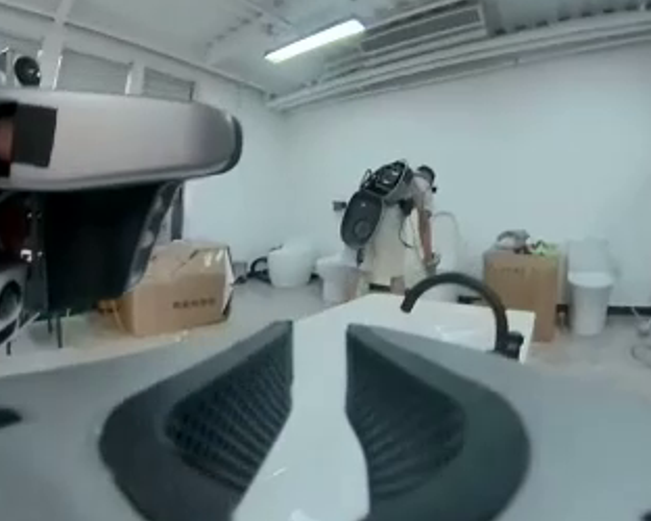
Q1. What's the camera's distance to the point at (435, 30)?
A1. 2133 mm

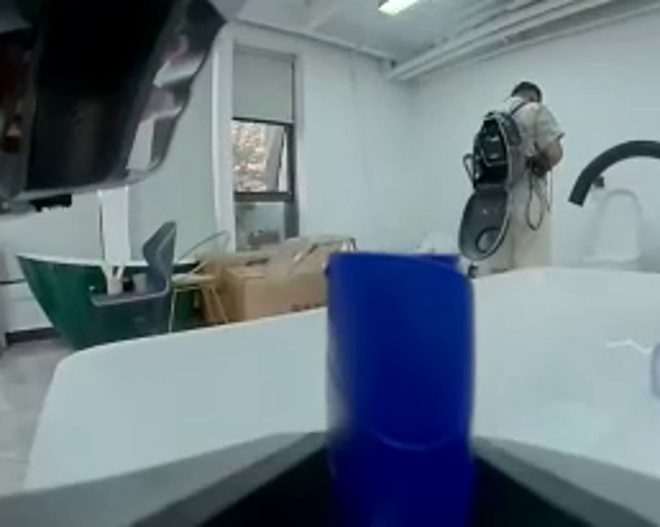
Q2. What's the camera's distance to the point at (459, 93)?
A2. 3704 mm

